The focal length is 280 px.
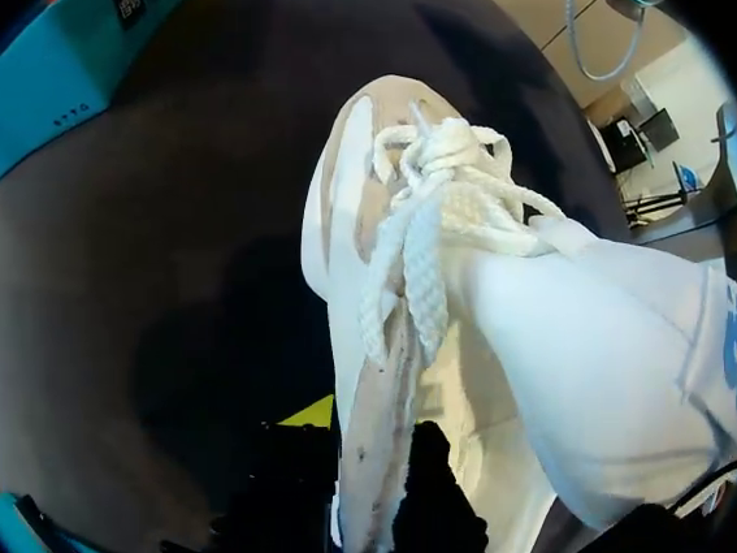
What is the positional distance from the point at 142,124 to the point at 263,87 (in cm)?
9.9

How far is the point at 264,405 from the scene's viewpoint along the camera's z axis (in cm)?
12.7

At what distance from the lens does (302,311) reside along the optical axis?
0.463 feet

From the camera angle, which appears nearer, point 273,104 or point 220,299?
point 220,299

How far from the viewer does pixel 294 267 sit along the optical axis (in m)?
0.144

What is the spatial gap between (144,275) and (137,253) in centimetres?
1.6

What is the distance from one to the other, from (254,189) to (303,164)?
0.034 m

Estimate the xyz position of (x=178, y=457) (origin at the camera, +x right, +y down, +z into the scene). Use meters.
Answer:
(-0.109, 0.105, 0.105)

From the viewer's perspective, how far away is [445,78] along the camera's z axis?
209 millimetres

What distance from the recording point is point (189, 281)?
127mm

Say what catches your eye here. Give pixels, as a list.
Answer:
- white sneaker [350, 220]

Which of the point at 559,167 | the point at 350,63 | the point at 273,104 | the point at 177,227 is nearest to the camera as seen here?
the point at 177,227

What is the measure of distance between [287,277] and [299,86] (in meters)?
0.147

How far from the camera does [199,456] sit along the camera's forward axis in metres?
0.110

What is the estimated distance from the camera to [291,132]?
158mm

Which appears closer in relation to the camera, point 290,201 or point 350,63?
point 290,201

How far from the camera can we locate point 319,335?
141mm

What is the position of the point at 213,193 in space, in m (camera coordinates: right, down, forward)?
(-0.090, -0.050, 0.138)
